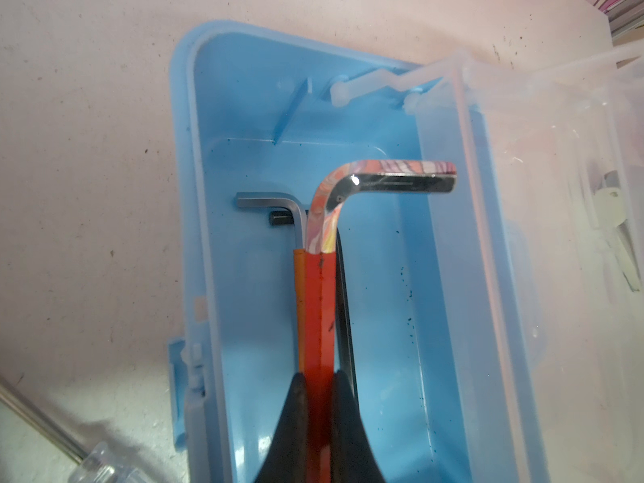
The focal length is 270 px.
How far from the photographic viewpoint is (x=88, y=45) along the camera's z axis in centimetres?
13.5

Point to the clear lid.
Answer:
(592, 210)

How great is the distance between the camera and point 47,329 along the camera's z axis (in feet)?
0.383

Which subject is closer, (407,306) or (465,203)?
(465,203)

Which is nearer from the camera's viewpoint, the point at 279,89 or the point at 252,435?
the point at 279,89

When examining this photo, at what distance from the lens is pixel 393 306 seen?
0.648 feet

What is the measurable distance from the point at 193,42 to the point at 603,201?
44.5 centimetres

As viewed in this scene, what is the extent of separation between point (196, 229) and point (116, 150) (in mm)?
93

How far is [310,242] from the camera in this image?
9.0 cm

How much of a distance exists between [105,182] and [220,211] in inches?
2.22

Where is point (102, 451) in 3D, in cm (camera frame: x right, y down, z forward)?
(-9.7, 8.7, 11.7)

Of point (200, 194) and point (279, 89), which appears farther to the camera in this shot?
point (279, 89)

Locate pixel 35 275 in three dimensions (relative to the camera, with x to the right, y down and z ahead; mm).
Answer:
(-129, 14, 117)

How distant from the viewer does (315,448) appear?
0.267 ft

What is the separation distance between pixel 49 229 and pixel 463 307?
18.6 centimetres

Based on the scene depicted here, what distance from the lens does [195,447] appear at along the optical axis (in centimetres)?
7.7

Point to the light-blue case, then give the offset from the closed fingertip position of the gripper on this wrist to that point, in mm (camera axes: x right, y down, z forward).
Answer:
(395, 300), offset (57, -10, 104)

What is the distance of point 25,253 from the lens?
0.116m

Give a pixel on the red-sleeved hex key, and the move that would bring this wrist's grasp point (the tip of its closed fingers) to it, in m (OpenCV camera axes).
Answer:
(318, 300), offset (0.003, -0.031, -0.006)

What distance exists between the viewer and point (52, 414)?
115mm
